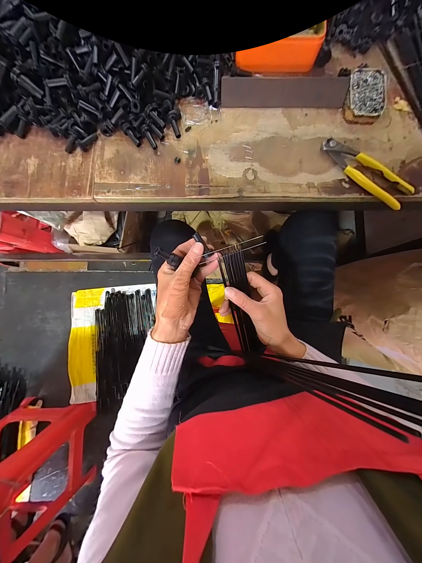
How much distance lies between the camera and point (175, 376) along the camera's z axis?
31.6 cm

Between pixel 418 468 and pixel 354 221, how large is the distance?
3.250 feet

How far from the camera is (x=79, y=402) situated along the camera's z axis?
960 mm

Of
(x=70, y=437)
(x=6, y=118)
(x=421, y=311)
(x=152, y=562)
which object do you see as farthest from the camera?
(x=70, y=437)

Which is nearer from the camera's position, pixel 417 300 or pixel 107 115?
pixel 107 115

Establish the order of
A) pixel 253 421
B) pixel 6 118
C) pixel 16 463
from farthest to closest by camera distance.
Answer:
pixel 16 463 → pixel 6 118 → pixel 253 421

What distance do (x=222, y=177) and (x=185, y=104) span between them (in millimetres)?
158

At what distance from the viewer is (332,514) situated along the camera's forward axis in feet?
0.511

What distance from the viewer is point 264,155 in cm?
36.1

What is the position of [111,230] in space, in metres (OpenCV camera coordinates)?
(-0.436, -0.222, 0.876)

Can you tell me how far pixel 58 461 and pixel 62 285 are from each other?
0.858 m

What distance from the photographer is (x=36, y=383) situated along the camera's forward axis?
1.011 metres

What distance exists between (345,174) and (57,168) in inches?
20.03

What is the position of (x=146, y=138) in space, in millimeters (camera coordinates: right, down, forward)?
(-115, -256, 359)

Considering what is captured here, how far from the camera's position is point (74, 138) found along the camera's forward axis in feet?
1.150

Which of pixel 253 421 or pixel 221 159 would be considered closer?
pixel 253 421

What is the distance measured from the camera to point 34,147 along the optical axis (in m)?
0.363

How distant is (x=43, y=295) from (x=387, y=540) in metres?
1.374

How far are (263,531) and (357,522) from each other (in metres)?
0.071

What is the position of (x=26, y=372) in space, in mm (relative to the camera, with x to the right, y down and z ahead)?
(-932, 461, 1014)

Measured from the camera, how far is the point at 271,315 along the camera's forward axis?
0.292m

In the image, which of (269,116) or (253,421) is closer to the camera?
(253,421)

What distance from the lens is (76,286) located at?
1.075 metres
